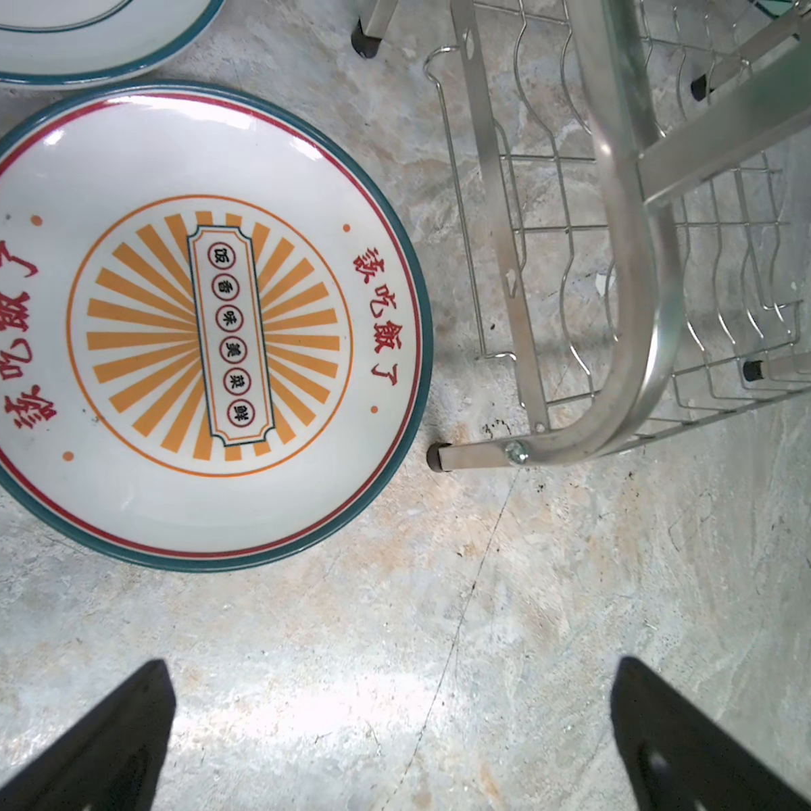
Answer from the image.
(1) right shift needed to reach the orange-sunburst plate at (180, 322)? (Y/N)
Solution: N.
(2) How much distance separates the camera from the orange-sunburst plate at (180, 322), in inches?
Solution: 8.2
